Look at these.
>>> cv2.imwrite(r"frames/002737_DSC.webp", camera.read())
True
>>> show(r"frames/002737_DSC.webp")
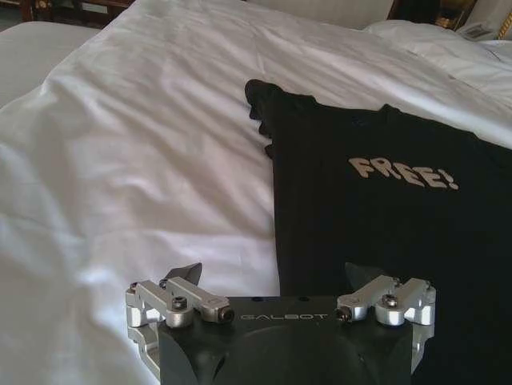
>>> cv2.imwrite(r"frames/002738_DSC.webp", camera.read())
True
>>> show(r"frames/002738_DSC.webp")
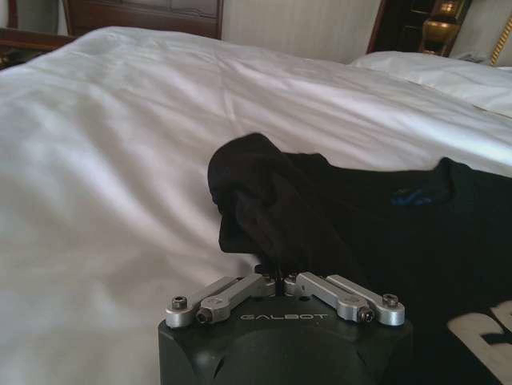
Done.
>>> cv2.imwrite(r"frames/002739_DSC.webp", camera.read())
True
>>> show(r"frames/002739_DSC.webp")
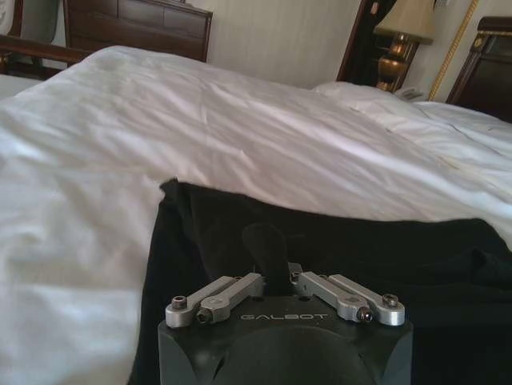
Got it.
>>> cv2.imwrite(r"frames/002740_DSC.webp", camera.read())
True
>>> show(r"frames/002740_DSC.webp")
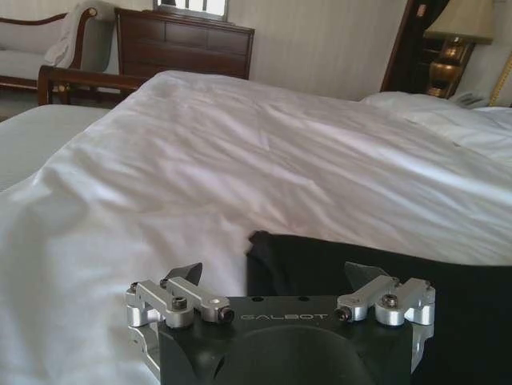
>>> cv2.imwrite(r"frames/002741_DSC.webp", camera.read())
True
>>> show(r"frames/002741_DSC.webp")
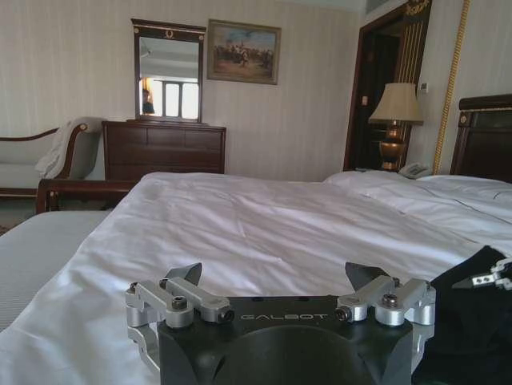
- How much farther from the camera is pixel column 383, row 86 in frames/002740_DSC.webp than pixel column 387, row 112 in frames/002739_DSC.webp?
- 2291 millimetres.
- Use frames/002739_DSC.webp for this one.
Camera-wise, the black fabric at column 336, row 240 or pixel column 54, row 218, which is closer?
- Pixel column 54, row 218.
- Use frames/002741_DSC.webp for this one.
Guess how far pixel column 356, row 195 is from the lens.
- ~1564 millimetres.
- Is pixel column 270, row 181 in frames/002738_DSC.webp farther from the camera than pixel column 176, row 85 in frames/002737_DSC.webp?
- No.
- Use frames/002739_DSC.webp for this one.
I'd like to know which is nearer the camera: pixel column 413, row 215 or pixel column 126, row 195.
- Pixel column 126, row 195.
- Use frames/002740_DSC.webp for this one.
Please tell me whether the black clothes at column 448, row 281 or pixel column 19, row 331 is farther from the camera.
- The black clothes at column 448, row 281.
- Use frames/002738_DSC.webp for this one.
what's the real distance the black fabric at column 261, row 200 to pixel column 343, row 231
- ~72 millimetres.
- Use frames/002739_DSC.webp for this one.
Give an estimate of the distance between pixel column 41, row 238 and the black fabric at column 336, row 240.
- ~313 millimetres.
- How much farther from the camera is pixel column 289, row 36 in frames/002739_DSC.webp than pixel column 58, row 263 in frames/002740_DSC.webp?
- 3048 millimetres.
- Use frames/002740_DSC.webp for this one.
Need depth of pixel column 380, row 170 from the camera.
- ~669 millimetres.
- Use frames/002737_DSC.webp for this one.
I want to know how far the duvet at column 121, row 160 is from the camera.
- ~359 millimetres.
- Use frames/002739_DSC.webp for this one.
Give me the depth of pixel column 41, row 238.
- ~291 millimetres.
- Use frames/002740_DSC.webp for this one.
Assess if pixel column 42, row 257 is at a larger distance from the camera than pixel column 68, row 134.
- No.
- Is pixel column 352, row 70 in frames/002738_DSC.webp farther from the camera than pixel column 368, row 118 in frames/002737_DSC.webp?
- Yes.
